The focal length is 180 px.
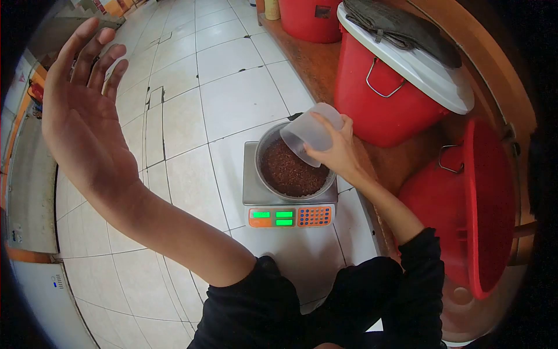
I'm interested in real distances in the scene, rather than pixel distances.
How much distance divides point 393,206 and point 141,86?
4.907 ft

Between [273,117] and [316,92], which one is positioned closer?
[316,92]

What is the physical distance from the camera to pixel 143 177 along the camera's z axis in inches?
29.86

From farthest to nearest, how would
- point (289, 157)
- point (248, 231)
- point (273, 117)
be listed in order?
point (273, 117)
point (248, 231)
point (289, 157)

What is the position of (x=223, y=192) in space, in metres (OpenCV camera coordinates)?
(-0.190, 0.077, 0.725)

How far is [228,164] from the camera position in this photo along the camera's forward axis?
0.747 m

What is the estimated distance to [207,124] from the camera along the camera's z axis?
810 mm

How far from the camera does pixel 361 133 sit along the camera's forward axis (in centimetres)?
60.9

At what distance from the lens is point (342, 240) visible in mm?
646

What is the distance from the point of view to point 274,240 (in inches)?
25.36

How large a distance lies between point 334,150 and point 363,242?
0.521 meters

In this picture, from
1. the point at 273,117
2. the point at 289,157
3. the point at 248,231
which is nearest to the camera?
the point at 289,157

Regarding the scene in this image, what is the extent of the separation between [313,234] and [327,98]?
571mm

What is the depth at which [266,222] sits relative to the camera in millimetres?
628

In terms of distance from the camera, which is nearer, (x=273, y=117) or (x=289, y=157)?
(x=289, y=157)

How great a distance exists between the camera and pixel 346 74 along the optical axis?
481mm

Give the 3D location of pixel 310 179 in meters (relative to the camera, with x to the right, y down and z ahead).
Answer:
(0.127, 0.017, 0.541)

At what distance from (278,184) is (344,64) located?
1.477ft

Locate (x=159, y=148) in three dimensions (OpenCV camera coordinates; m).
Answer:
(-0.568, -0.130, 0.800)

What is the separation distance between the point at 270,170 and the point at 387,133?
42.7cm

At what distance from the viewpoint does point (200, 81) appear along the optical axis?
0.903m

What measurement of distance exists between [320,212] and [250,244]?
0.298 meters
